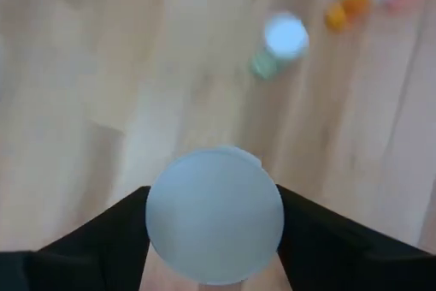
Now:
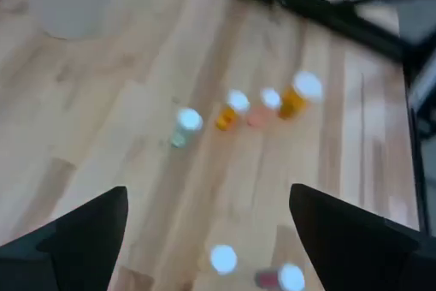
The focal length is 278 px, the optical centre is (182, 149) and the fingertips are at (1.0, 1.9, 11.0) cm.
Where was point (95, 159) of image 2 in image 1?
[147, 116]
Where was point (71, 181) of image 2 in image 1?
[123, 150]
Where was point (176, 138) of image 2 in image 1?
[261, 63]
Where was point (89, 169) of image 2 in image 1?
[142, 131]
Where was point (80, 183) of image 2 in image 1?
[136, 151]
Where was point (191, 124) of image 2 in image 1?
[286, 47]
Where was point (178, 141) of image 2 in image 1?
[264, 68]
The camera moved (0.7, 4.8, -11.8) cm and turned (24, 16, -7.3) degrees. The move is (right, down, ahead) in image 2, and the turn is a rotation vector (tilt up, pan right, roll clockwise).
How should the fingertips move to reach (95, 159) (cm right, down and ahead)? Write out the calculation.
In image 1: (147, 116)
Lens distortion: small
Corrected for the turn = (147, 116) rotated by (-24, -16, 7.3) degrees = (56, 227)
Shift in y = 227 − 159 = 68 px
Pixels from centre = 227 − 149 = 78 px
Depth = (focal length × move down − pixels from centre × move ahead) / shift = (278 × 4.8 − 78 × (-11.8)) / 68 = (1334.4 − (-920.4)) / 68 = 2254.8 / 68 = 33.2 cm
Right of the camera = (x − centre x) × depth / focal length = (95 − 182) × 33.2 / 278 = -10.4 cm
Down from the camera = (y − centre y) × depth / focal length = (159 − 149) × 33.2 / 278 = 1.2 cm
From the fingertips = (right, down, depth) − fingertips = (-10.4, 1.2, 33.2) − (1.0, 1.9, 11.0) = (-11.4, -0.7, 22.2) cm
Is that point where the fingertips would close? no
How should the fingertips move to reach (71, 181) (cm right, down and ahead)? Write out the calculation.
In image 1: (123, 150)
Lens distortion: small
Corrected for the turn = (123, 150) rotated by (-24, -16, 7.3) degrees = (15, 267)
Shift in y = 267 − 181 = 86 px
Pixels from centre = 267 − 149 = 118 px
Depth = (focal length × move down − pixels from centre × move ahead) / shift = (278 × 4.8 − 118 × (-11.8)) / 86 = (1334.4 − (-1392.4)) / 86 = 2726.8 / 86 = 31.7 cm
Right of the camera = (x − centre x) × depth / focal length = (71 − 182) × 31.7 / 278 = -12.7 cm
Down from the camera = (y − centre y) × depth / focal length = (181 − 149) × 31.7 / 278 = 3.6 cm
From the fingertips = (right, down, depth) − fingertips = (-12.7, 3.6, 31.7) − (1.0, 1.9, 11.0) = (-13.7, 1.7, 20.7) cm
Is that point where the fingertips would close? no
